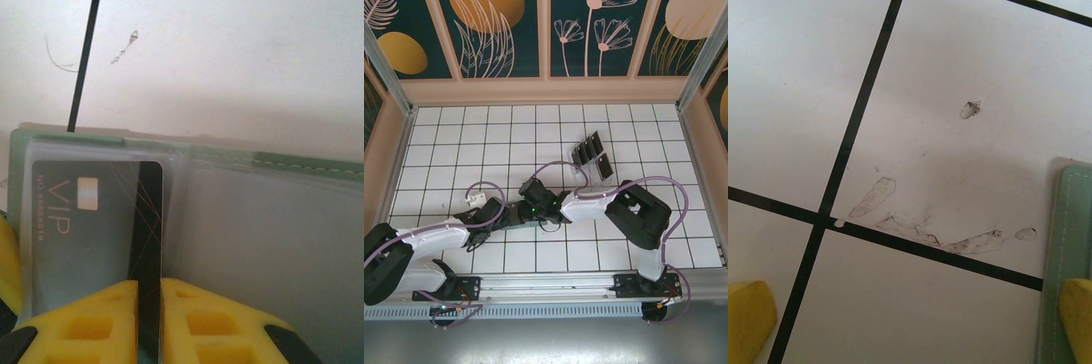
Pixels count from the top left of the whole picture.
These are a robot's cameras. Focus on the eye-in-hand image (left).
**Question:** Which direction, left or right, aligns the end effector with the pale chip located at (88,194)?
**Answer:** Left

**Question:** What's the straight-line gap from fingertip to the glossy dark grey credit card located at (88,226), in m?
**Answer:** Approximately 0.030 metres

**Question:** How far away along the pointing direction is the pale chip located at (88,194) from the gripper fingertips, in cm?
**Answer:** Approximately 2.2 centimetres

